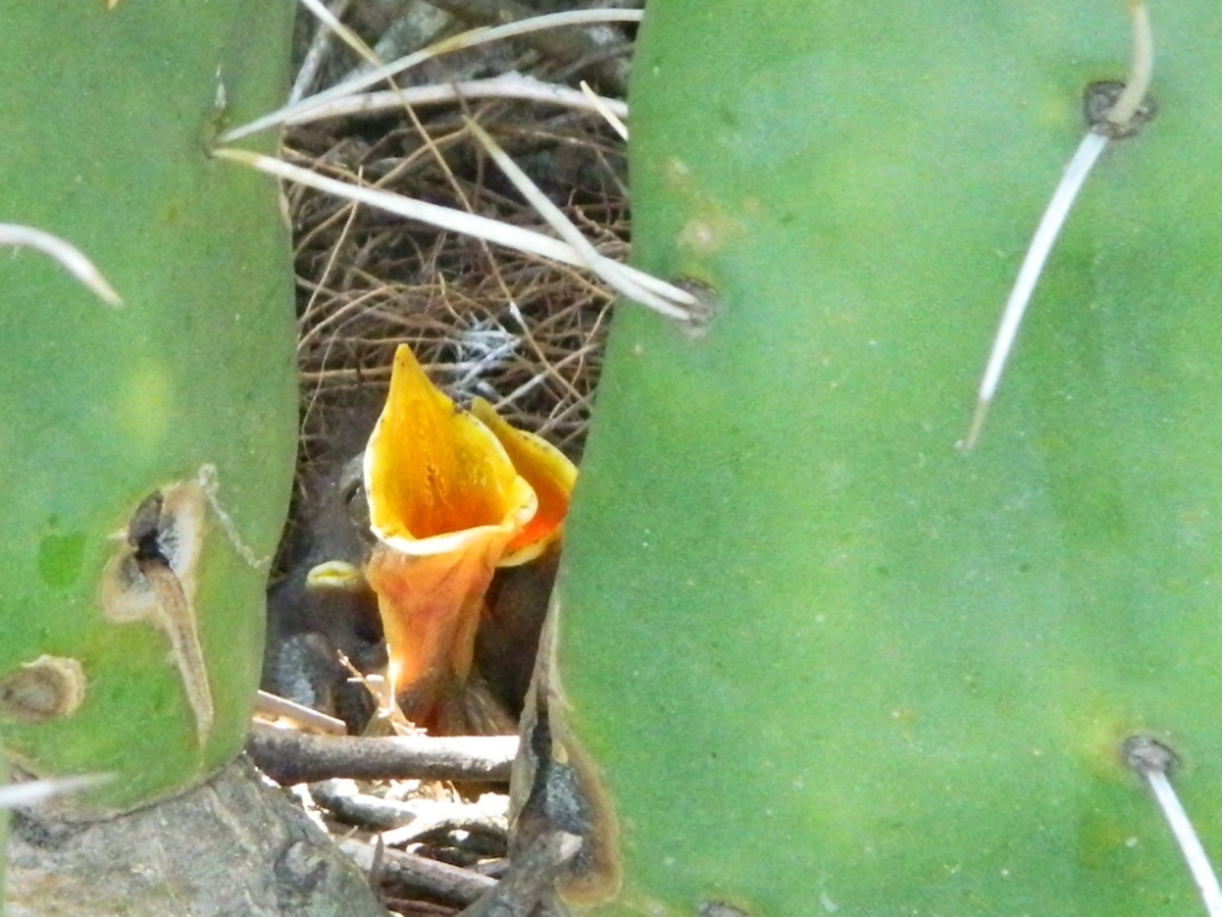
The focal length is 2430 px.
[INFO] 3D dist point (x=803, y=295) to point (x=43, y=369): 8.8 cm
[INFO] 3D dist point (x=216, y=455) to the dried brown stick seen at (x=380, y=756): 10.0 cm
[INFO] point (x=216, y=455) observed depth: 29.9 cm
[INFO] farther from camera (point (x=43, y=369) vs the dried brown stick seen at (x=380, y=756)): the dried brown stick seen at (x=380, y=756)
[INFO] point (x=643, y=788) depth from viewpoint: 29.6 cm
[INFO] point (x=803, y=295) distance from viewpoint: 27.1 cm
